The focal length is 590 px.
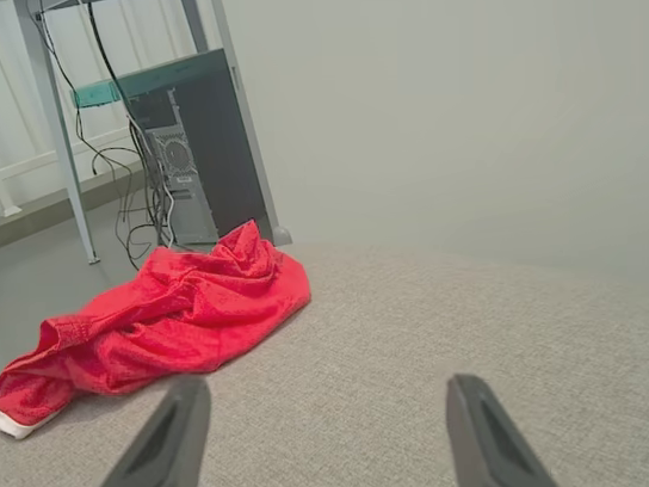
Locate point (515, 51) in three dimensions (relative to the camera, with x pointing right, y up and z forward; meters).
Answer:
(0.202, 0.200, 0.660)

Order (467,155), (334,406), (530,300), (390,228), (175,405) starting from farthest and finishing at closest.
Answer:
(390,228) > (467,155) > (530,300) > (334,406) > (175,405)

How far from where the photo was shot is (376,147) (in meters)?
0.84

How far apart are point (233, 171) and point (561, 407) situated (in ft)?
4.81

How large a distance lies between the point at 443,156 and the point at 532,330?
0.46 meters

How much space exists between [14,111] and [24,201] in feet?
1.03

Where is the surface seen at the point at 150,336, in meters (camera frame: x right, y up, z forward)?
(-0.111, -0.059, 0.368)

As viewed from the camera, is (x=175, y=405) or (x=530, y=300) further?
(x=530, y=300)

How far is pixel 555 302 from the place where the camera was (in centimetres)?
37.1

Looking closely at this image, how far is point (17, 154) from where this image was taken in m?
2.19

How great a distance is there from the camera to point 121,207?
2408 millimetres

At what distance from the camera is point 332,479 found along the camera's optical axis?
246mm

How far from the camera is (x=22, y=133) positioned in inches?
86.83

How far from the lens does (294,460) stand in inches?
10.38

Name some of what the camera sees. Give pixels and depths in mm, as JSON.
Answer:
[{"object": "garment", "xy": [155, 332], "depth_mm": 372}]

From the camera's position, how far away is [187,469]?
0.08 m

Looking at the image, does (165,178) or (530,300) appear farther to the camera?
(165,178)

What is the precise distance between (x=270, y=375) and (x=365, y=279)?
0.15 m
